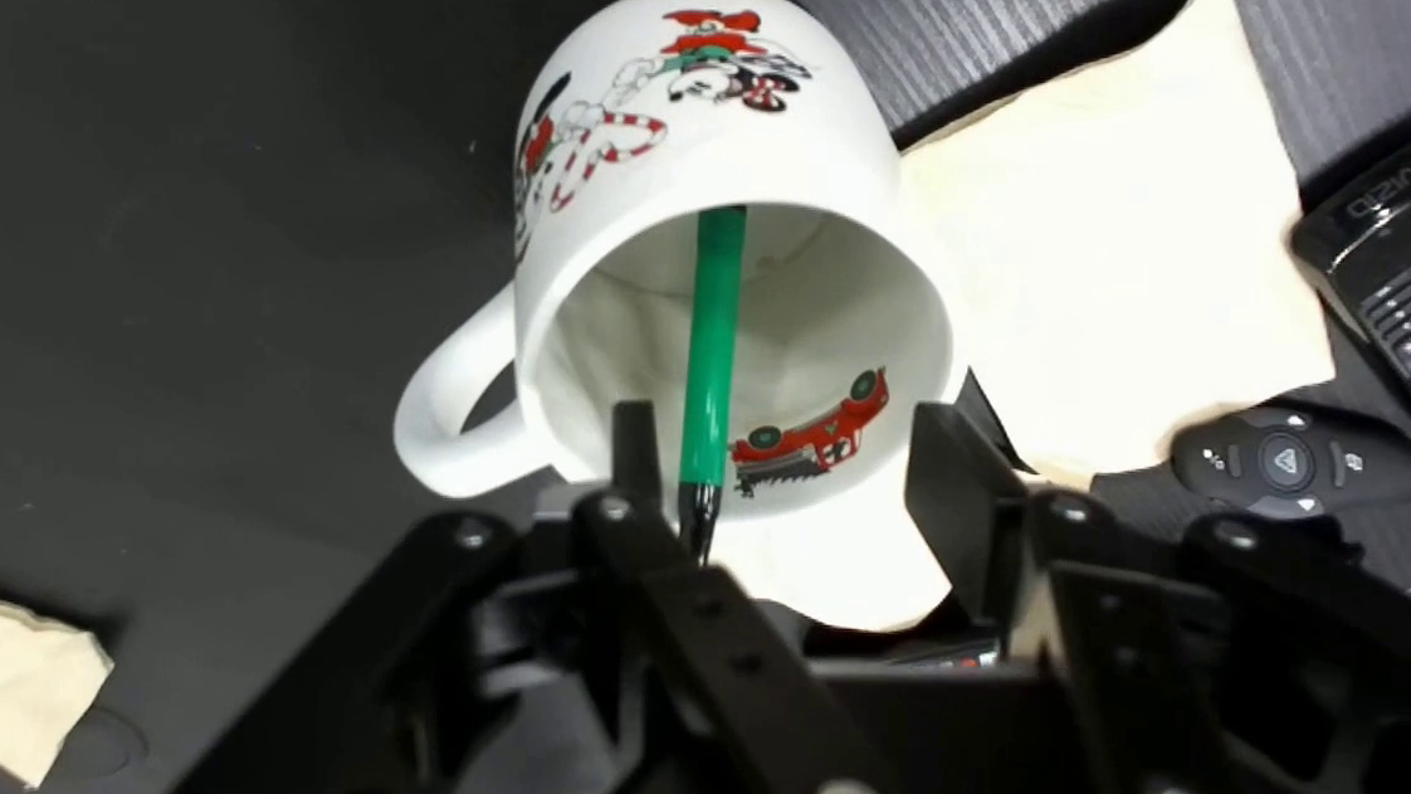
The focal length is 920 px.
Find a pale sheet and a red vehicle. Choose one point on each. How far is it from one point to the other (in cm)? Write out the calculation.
Pale sheet: at (1123, 242), depth: about 28.6 cm
Red vehicle: at (820, 430), depth: about 22.0 cm
Difference across the image: about 12.1 cm
Depth difference = 28.6 - 22.0 = 6.6 cm
Straight-line distance = sqrt(difference across the image^2 + depth difference^2) = sqrt(12.1^2 + 6.6^2) = 13.8 cm
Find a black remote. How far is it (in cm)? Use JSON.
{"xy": [1254, 462], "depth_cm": 32.2}
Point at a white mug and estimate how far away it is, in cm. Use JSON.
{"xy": [826, 160], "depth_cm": 17.0}
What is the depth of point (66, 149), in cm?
26.2
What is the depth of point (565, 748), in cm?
47.1
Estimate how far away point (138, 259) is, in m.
0.284
